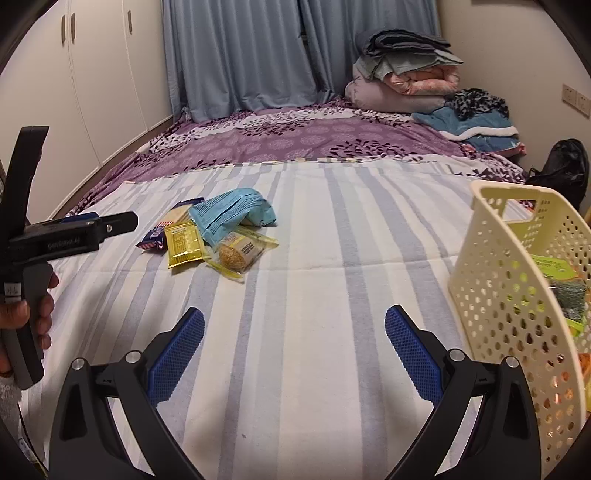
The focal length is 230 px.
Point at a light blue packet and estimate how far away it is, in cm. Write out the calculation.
Pixel: (216, 217)
Opposite edges: (198, 229), (266, 200)
Apparent span = sqrt((266 - 198)^2 + (229 - 200)^2) = 74 px
Actual span: about 9.4 cm
Depth = focal length * actual span / apparent span = 230 * 9.4 / 74 = 29.2 cm
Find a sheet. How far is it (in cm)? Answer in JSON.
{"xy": [296, 384], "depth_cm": 14.4}
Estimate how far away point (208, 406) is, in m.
0.131
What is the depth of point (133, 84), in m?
0.756
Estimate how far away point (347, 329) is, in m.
0.173
